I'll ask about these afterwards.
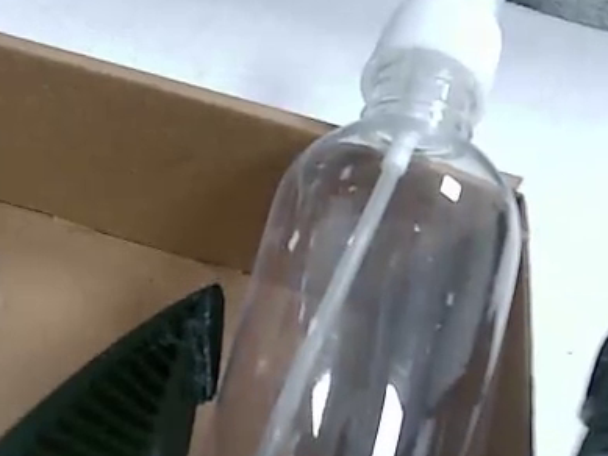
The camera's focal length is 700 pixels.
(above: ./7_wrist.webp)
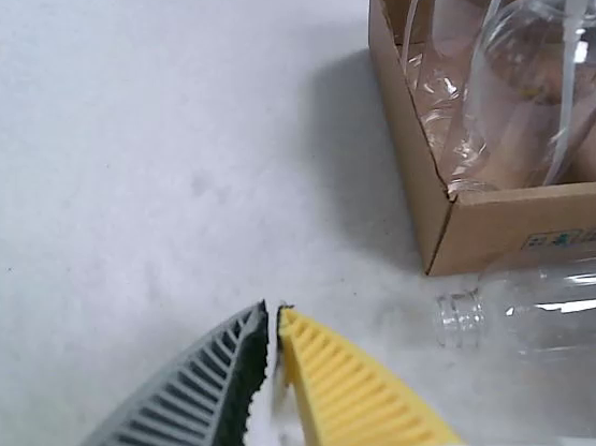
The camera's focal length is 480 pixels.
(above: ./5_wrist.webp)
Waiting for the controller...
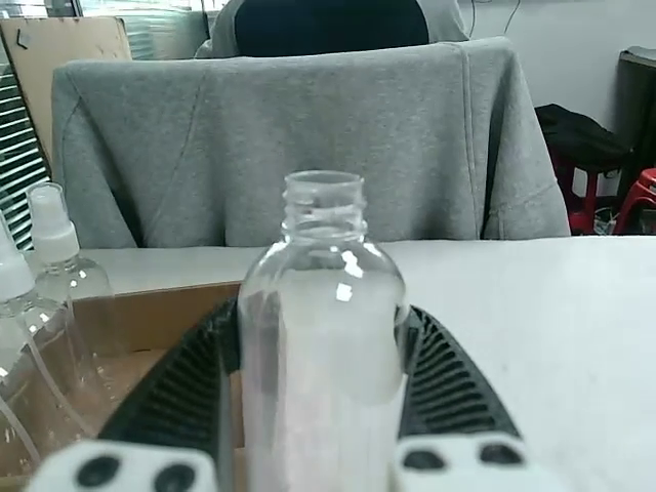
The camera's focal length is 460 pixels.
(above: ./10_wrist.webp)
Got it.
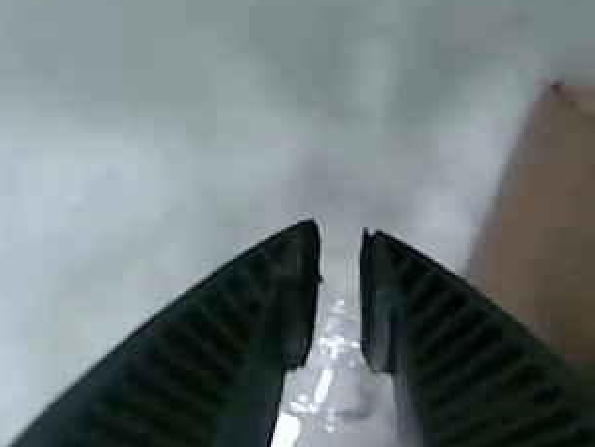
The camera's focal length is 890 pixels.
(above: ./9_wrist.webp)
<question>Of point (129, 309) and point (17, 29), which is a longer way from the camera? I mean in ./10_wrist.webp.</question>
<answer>Between point (129, 309) and point (17, 29), the more distant from the lens is point (17, 29).</answer>
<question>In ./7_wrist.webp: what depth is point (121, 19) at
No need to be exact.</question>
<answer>The camera sees point (121, 19) at a depth of 25 centimeters.</answer>
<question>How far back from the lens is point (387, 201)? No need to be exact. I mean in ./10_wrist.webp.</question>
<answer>The z-distance from the camera to point (387, 201) is 48 centimeters.</answer>
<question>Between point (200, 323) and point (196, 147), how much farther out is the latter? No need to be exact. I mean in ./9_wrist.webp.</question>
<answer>Along the optical axis, point (196, 147) is offset behind point (200, 323) by 4 centimeters.</answer>
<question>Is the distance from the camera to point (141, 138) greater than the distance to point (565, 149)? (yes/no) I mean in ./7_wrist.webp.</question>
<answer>no</answer>
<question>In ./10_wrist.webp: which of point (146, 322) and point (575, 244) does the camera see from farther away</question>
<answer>Checking point (146, 322) against point (575, 244), the farther from the camera turns out to be point (575, 244).</answer>
